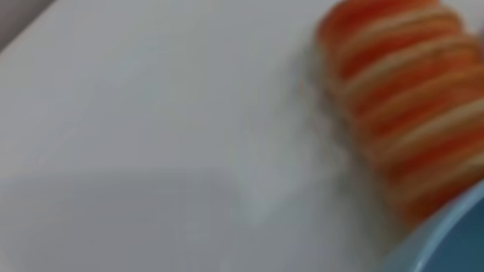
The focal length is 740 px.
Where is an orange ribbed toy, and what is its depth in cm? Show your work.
Location: (413, 98)
Edge pixels: (348, 131), (482, 52)
Apparent span = √((482 − 348)² + (131 − 52)²) = 156 px
Physical span ≈ 5.9 cm
Distance from the camera = focal length × physical span ÷ apparent span = 740 × 5.9 ÷ 156 = 28.0 cm
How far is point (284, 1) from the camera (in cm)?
35.0
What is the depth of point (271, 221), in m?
0.299
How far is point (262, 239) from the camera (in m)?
0.296
